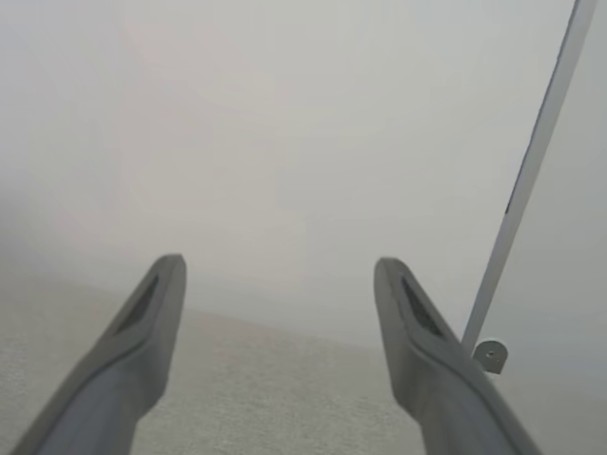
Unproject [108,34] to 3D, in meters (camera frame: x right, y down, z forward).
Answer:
(-0.226, -0.224, 0.519)

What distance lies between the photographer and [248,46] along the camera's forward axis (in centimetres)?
51.0

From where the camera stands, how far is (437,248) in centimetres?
58.4

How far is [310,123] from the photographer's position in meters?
0.54

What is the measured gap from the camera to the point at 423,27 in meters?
0.48

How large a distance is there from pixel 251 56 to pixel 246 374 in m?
0.34

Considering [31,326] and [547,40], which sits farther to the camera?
[547,40]

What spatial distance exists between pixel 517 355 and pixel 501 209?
0.879 feet

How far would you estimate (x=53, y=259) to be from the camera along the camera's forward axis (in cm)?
65.2

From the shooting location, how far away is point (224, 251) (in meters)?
0.62

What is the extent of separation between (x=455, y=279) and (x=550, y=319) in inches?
7.34

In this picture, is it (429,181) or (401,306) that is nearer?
(401,306)

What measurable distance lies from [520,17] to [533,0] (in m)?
0.02

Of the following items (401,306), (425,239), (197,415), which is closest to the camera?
(401,306)

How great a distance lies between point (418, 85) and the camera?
1.669ft

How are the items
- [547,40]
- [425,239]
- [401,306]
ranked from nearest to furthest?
[401,306], [547,40], [425,239]

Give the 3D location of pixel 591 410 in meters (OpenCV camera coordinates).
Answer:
(0.232, 0.148, 0.408)

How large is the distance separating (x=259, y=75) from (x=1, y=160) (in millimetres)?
371

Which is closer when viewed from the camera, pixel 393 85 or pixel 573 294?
pixel 393 85

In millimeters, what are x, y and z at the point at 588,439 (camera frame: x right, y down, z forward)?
(208, 155, 371)

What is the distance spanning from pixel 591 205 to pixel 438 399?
617 millimetres

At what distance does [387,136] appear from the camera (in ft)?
1.76

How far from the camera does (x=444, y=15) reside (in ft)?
1.56
